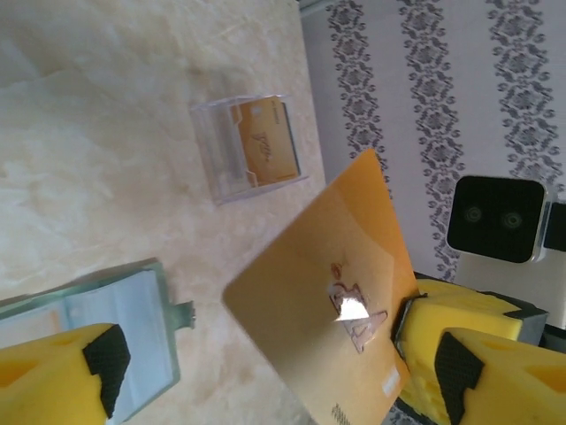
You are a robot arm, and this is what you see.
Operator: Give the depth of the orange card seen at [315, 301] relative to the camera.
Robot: I'd say 3.4 in.
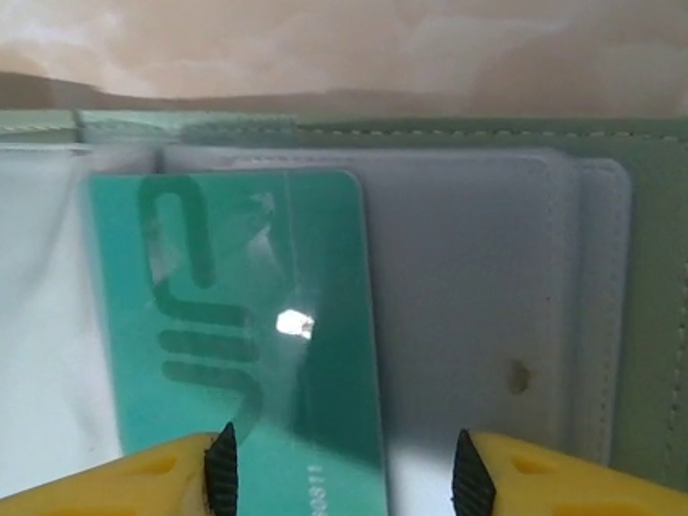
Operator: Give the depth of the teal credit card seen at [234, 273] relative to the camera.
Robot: I'd say 4.2 in.
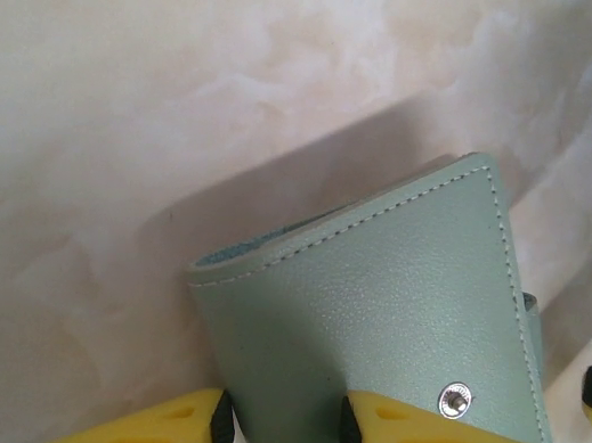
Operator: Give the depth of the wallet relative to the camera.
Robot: I'd say 3.7 in.
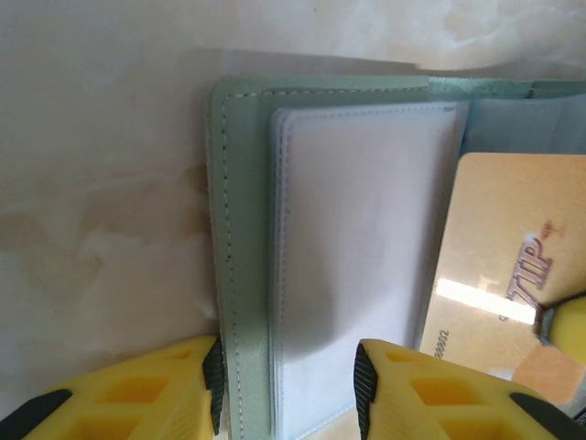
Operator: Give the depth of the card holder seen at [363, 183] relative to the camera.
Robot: I'd say 3.5 in.
